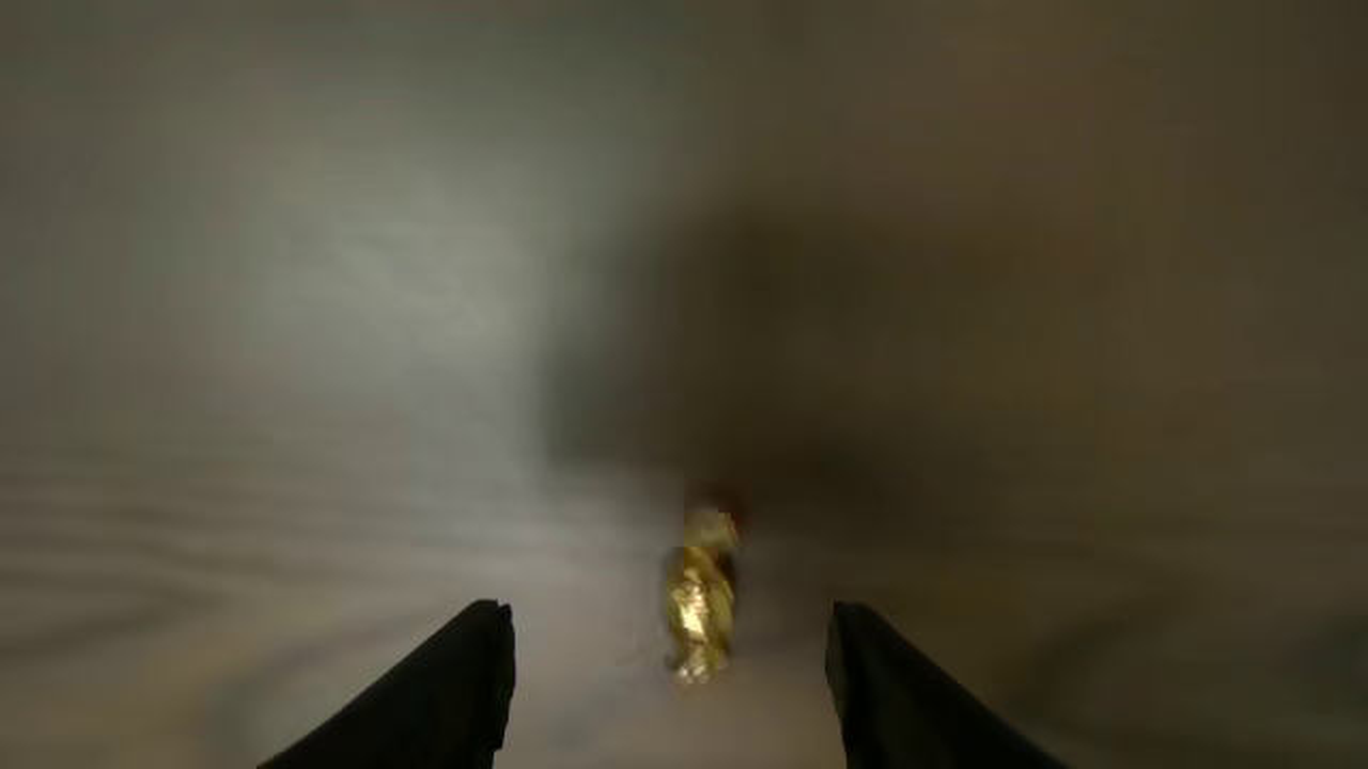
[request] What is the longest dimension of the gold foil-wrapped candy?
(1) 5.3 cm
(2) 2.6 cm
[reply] (1) 5.3 cm
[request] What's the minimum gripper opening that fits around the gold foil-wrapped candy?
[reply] 1.8 cm
